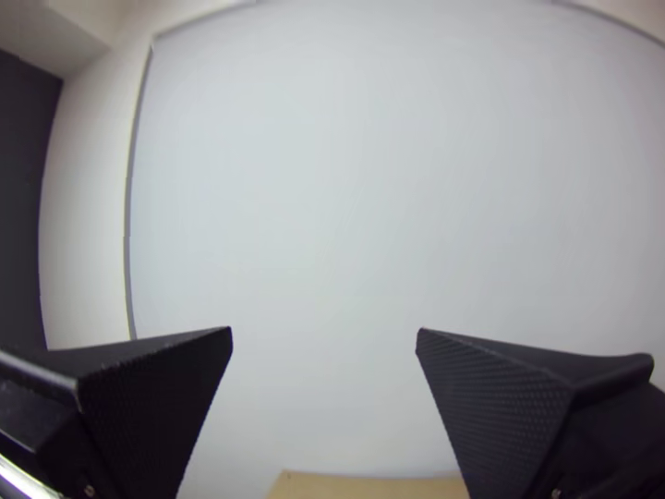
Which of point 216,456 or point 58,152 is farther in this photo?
point 58,152

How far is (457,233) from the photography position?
0.569 metres

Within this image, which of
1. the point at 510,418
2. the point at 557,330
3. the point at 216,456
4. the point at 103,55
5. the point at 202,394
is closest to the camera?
the point at 510,418

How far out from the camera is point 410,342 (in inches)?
22.88

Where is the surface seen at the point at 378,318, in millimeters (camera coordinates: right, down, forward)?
(87, 130, 592)

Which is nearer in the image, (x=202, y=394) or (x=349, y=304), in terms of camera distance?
(x=202, y=394)

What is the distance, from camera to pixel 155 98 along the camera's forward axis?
2.265ft

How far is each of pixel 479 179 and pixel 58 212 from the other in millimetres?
1218

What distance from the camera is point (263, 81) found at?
63.7 cm

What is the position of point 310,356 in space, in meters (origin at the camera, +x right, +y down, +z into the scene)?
(-0.043, 0.213, 0.612)

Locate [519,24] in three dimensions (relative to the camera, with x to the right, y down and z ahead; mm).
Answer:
(463, -553, 533)

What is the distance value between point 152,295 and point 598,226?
3.393 ft

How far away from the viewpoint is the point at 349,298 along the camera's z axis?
1.971 ft

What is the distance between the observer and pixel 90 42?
0.640 meters

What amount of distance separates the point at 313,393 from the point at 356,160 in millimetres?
476

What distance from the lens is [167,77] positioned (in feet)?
2.251

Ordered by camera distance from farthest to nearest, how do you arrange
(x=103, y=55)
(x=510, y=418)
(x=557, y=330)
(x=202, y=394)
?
(x=103, y=55)
(x=557, y=330)
(x=202, y=394)
(x=510, y=418)

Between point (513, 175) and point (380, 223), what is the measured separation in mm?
290

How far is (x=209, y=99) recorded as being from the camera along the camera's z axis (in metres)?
0.661

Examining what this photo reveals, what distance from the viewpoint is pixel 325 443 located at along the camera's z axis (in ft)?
1.986

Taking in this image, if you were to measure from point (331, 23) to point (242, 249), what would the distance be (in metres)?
0.563

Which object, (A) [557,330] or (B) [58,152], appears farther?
(B) [58,152]

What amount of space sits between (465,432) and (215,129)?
0.729 m
